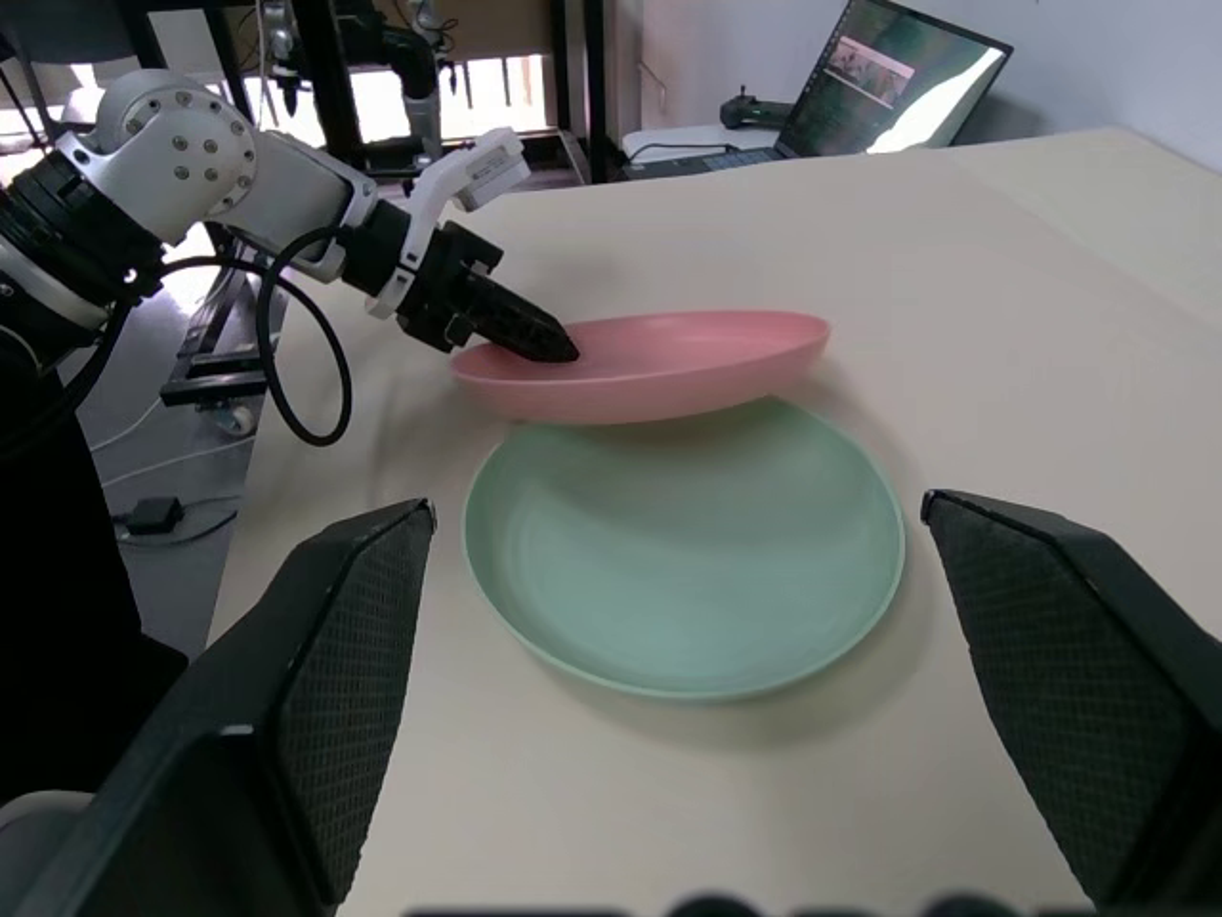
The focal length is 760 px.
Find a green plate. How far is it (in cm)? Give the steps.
Position in the image: (697, 558)
Edges: (478, 579), (902, 532)
Size in pixels = sqrt((902 - 478)**2 + (579 - 532)**2) = 427 px
Real size ~ 17.7 cm
Depth = focal length * real size / size in pixels = 760 * 17.7 / 427 = 31.5 cm
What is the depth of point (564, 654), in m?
0.288
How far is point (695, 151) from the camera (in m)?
1.066
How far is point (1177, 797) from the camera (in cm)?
6.0
